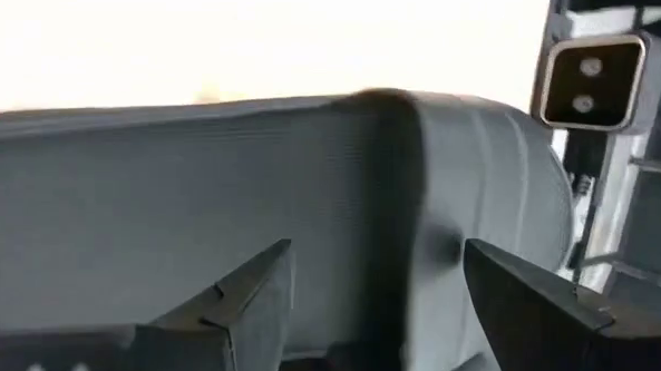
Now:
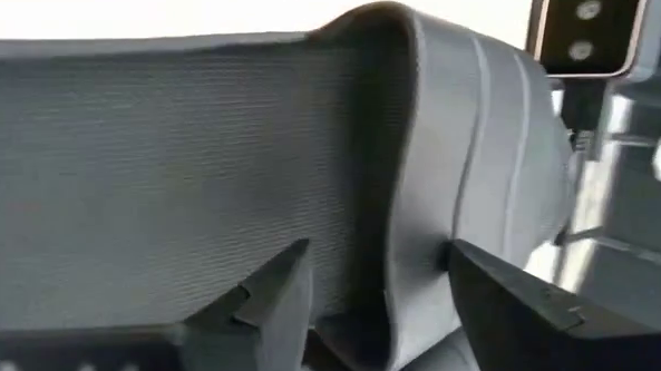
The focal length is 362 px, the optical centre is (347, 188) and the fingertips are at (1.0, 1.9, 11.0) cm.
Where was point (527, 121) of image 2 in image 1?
[527, 175]
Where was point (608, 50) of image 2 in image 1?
[608, 107]
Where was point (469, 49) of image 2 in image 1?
[468, 122]
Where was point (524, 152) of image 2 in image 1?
[527, 195]
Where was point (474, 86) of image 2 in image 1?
[472, 153]
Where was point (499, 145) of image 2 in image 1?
[505, 191]
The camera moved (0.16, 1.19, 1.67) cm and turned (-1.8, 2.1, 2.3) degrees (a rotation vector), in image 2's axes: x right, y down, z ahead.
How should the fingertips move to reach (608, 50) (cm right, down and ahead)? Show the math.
Same point in image 1: (608, 107)
Lens distortion: small
Corrected for the turn = (608, 107) rotated by (1.8, -2.1, -2.3) degrees = (587, 87)
Disparity in y = 87 - 50 = 37 px
Pixels from centre = 87 - 188 = -101 px
Depth = (focal length * move down - pixels from centre * move ahead) / disparity = (362 * 1.19 - (-101) * 1.67) / 37 = (430.78 - (-168.67)) / 37 = 599.45 / 37 = 16.2 cm
Right of the camera: about 11.9 cm
Down from the camera: about -6.3 cm
From the fingertips = (right, down, depth) - fingertips = (11.9, -6.3, 16.2) - (1.0, 1.9, 11.0) = (10.9, -8.2, 5.2) cm
Between the fingers? no
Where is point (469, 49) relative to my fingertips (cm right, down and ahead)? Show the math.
Same point in image 1: (468, 122)
Lens distortion: small
Corrected for the turn = (468, 122) rotated by (1.8, -2.1, -2.3) degrees = (451, 106)
Disparity in y = 106 - 49 = 57 px
Pixels from centre = 106 - 188 = -82 px
Depth = (focal length * move down - pixels from centre * move ahead) / disparity = (362 * 1.19 - (-82) * 1.67) / 57 = (430.78 - (-136.94)) / 57 = 567.72 / 57 = 10.0 cm
Right of the camera = (x - centre x) * depth / focal length = (469 - 347) * 10.0 / 362 = 3.4 cm
Down from the camera = (y - centre y) * depth / focal length = (49 - 188) * 10.0 / 362 = -3.8 cm
From the fingertips = (right, down, depth) - fingertips = (3.4, -3.8, 10.0) - (1.0, 1.9, 11.0) = (2.4, -5.7, -1.0) cm
Between the fingers? no
